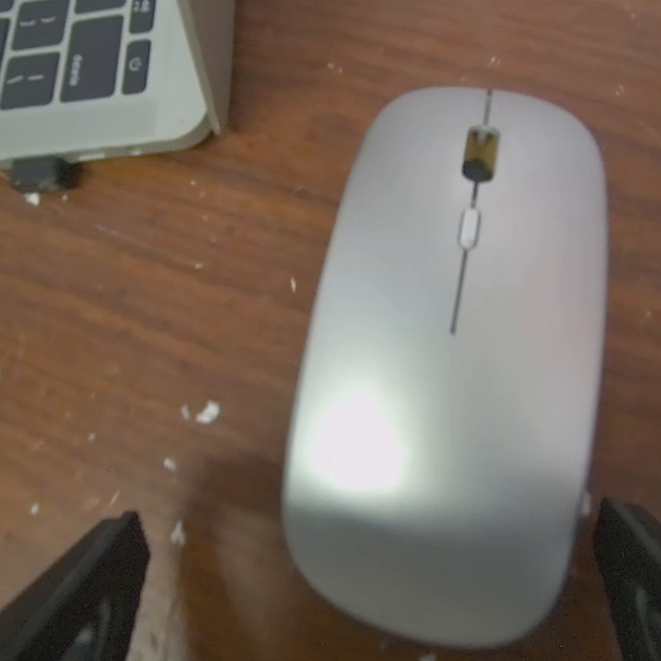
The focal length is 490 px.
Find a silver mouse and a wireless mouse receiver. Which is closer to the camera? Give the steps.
Silver mouse: at (451, 365), depth: about 9.1 cm
Wireless mouse receiver: at (43, 172), depth: about 13.5 cm
Compare the depths: 9.1 < 13.5
Answer: silver mouse
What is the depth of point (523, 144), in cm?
10.5
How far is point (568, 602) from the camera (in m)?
0.097
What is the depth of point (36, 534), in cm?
11.4
